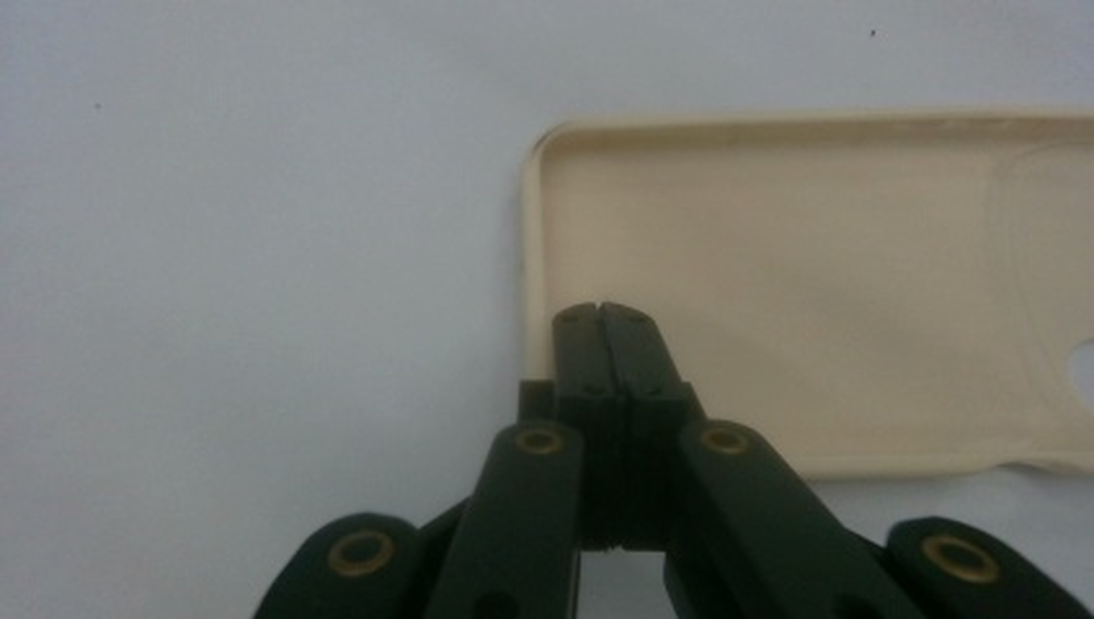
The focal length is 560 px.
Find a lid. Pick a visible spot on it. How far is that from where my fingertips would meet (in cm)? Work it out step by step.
Where the fingertips would meet: pixel (590, 341), depth ~ 11.2 cm
Lid: pixel (850, 254), depth ~ 13.0 cm
Ahead = object depth - fingertip depth = 13.0 - 11.2 = 1.8 cm
Right of the fingertips ~ 6.2 cm
Down from the fingertips ~ -1.9 cm
Distance = sqrt(ahead**2 + right**2 + down**2) = sqrt(1.8**2 + 6.2**2 + (-1.9)**2) = 6.7 cm
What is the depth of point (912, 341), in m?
0.124
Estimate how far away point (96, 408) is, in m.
0.123
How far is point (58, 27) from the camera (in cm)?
15.0
